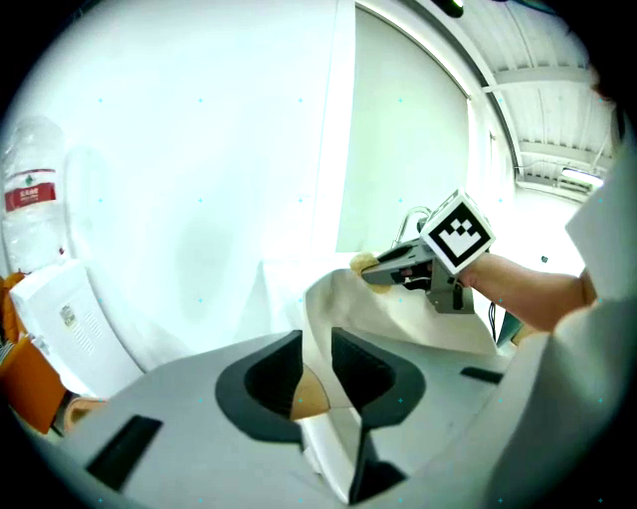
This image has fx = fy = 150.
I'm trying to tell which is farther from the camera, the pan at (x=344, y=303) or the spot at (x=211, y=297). spot at (x=211, y=297)
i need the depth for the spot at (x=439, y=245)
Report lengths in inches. 5.5
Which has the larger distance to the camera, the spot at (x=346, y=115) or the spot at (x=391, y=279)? spot at (x=346, y=115)
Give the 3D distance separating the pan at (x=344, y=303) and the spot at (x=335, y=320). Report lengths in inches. 1.9
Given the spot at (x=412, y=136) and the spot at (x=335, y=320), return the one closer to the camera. spot at (x=335, y=320)
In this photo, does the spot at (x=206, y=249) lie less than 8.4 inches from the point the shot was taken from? No
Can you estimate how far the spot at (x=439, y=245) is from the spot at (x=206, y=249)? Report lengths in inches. 21.0
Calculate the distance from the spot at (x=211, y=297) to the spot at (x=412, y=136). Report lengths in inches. 48.6
